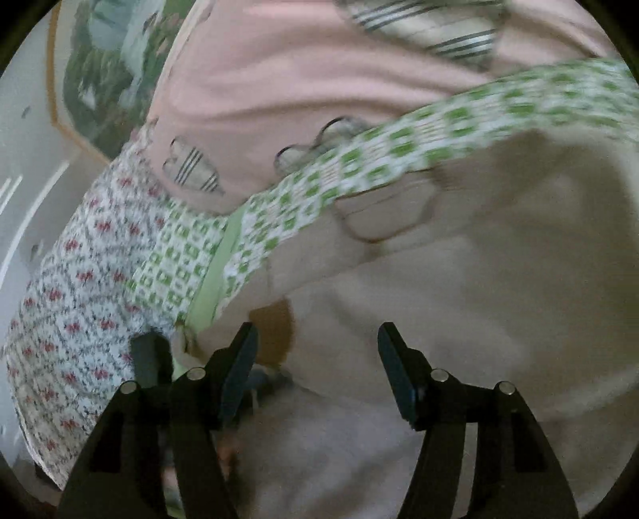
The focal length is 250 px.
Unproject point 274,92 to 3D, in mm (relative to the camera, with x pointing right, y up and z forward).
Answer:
(-68, 270, 314)

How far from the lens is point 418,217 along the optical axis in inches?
8.41

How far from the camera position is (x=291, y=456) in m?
0.177

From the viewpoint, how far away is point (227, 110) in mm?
354

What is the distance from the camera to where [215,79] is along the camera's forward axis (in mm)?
309

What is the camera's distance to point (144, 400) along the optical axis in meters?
0.063

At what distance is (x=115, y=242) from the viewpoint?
20.56 inches

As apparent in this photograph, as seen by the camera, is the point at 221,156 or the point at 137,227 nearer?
the point at 221,156

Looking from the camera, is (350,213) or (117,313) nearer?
(350,213)

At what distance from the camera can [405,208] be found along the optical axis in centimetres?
23.0

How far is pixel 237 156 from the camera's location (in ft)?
1.520

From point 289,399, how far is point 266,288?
0.553ft

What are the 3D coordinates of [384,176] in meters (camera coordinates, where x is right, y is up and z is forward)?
(0.084, 0.110, 0.289)

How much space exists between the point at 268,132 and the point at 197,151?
0.207m

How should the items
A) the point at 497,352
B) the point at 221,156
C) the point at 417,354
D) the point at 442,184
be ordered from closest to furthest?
the point at 417,354 → the point at 497,352 → the point at 442,184 → the point at 221,156

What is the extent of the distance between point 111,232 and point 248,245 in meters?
0.440

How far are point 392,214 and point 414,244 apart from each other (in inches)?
1.87
